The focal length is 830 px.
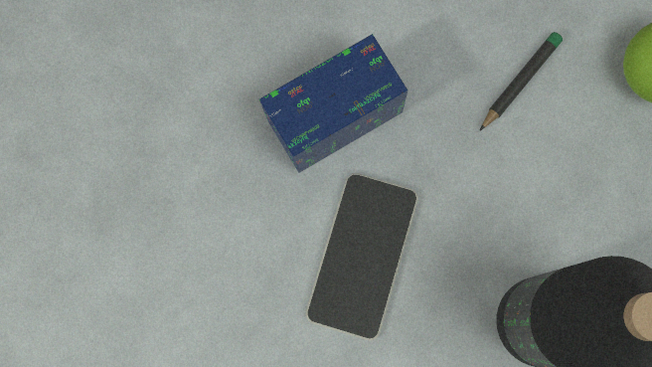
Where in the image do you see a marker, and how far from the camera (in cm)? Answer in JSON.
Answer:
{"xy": [523, 78], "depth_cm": 84.0}

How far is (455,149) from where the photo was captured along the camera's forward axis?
843 mm

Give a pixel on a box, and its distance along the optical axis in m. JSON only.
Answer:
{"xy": [335, 102], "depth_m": 0.771}

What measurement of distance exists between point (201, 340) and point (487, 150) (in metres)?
0.342

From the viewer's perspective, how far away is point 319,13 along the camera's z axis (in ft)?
2.863

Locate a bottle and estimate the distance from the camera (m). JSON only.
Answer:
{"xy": [592, 319], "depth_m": 0.550}

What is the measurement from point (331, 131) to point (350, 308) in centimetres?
17.6

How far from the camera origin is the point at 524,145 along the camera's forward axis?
33.14 inches

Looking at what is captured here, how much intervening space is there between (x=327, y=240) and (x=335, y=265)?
2.6 cm

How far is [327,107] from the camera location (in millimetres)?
770

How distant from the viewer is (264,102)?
0.773 metres

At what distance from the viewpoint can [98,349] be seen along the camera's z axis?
81.9 centimetres

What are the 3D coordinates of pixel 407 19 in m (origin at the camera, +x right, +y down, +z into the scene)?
(0.085, -0.170, 0.869)

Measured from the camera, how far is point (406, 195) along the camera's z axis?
2.717ft

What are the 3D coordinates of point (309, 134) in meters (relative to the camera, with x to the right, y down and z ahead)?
(-0.015, -0.045, 0.766)

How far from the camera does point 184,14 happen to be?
87.7 cm

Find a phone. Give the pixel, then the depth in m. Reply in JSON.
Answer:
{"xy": [362, 257], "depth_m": 0.819}
